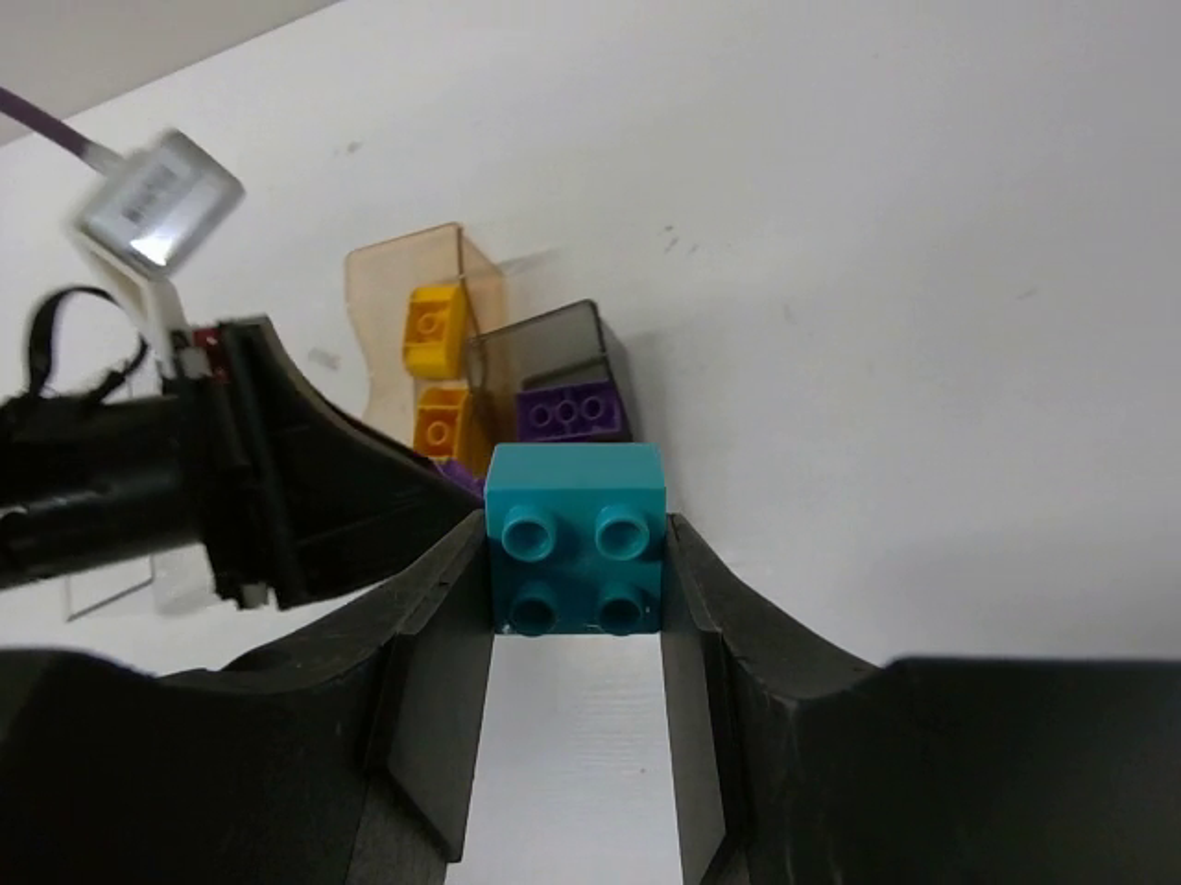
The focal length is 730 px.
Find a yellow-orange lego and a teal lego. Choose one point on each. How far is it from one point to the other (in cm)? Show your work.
Yellow-orange lego: at (436, 314), depth: about 47.3 cm
Teal lego: at (572, 507), depth: about 13.2 cm
Offset in the image plane: about 14.0 cm
Depth offset = 47.3 - 13.2 = 34.1 cm
Total distance = sqrt(offset in the image plane^2 + depth offset^2) = sqrt(14.0^2 + 34.1^2) = 36.9 cm
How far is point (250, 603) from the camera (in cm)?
24.1
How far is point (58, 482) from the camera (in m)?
0.23
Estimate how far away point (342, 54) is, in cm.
56.7
